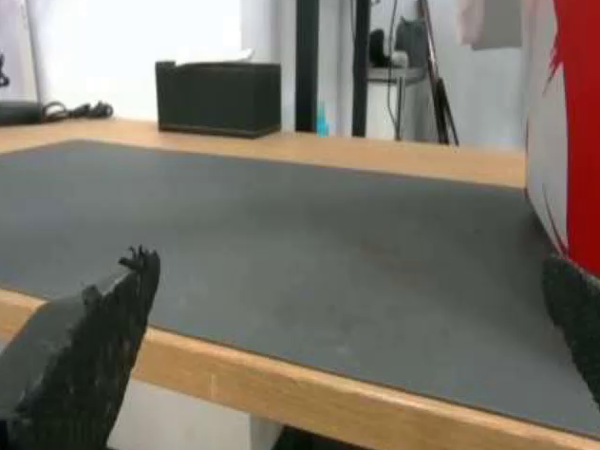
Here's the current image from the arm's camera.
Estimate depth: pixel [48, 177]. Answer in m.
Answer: Approx. 0.565 m.
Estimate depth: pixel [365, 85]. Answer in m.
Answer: Approx. 1.520 m.
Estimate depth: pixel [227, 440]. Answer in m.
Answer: Approx. 1.181 m.
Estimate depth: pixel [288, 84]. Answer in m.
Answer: Approx. 1.174 m.
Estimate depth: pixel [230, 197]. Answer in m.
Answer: Approx. 0.487 m.
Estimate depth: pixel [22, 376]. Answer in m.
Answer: Approx. 0.082 m.
